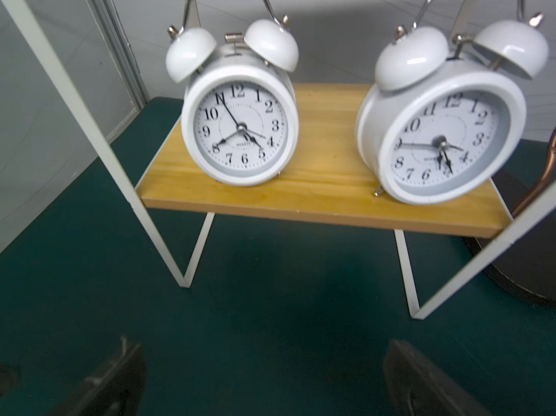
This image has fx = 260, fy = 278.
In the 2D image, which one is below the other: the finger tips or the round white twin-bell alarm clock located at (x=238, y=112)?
the finger tips
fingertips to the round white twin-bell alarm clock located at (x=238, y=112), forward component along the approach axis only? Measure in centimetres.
13 cm
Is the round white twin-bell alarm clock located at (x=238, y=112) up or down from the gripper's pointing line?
up
